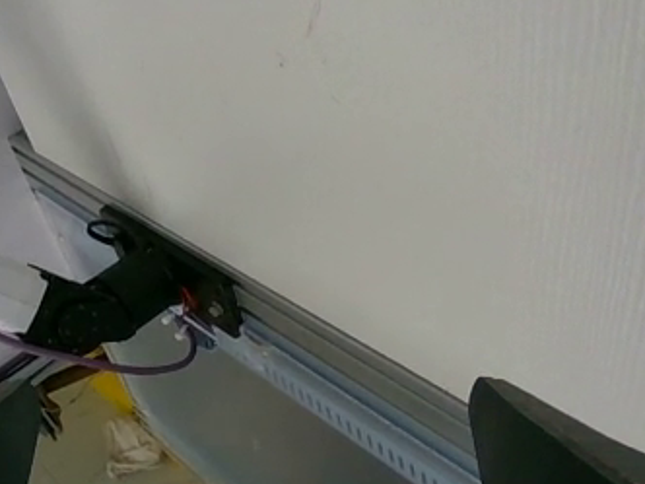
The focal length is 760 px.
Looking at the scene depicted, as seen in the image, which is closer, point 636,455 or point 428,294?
point 636,455

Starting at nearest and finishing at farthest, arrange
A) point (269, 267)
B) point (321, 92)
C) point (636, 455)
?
point (636, 455)
point (321, 92)
point (269, 267)

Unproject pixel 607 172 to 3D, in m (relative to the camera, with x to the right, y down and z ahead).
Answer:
(0.111, -0.027, 0.311)

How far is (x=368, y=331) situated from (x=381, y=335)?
0.01m

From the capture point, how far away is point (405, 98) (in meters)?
0.37

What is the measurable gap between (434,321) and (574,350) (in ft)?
0.31

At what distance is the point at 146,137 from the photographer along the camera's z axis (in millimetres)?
592

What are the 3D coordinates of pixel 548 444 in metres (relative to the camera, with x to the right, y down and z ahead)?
(0.033, 0.029, 0.111)

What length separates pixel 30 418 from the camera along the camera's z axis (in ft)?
0.45

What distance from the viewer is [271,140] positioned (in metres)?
0.47

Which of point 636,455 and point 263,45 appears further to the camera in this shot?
point 263,45

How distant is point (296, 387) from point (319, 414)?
0.03 metres

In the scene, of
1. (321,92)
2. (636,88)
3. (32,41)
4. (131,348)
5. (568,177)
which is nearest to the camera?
(636,88)

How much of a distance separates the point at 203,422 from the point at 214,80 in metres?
0.55

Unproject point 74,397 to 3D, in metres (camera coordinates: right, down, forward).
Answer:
(-1.093, 0.675, 3.198)

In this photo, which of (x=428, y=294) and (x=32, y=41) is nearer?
(x=428, y=294)

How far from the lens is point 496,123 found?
13.32 inches

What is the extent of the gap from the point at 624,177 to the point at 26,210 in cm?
81.1

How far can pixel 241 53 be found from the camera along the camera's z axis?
1.446 ft

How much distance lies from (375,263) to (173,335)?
1.310 feet

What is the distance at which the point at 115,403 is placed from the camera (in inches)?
125.71

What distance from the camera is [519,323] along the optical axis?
39.8cm

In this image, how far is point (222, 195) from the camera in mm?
554
